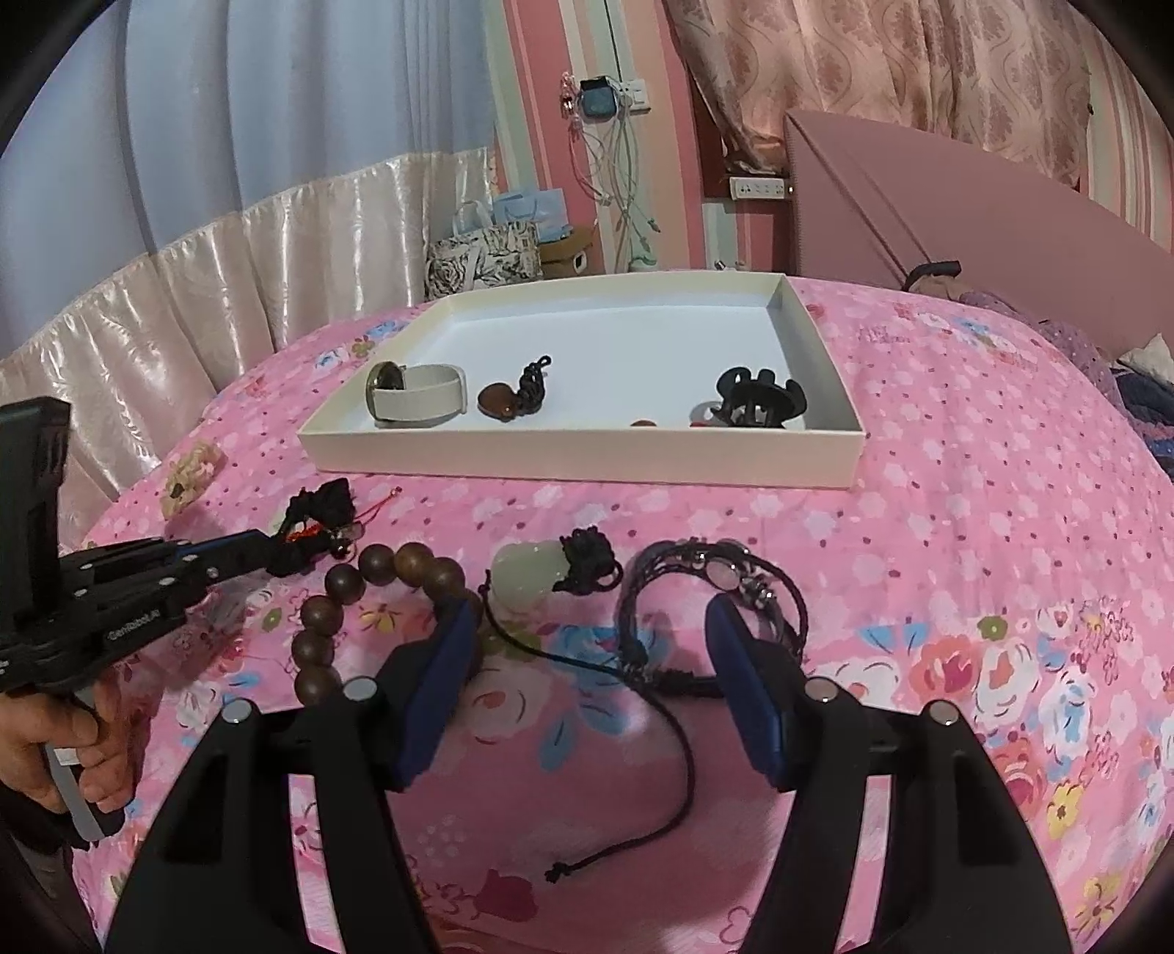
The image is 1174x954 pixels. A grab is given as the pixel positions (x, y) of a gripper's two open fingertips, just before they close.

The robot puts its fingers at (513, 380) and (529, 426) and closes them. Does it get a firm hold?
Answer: Yes

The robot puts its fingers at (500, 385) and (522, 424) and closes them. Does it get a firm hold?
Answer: Yes

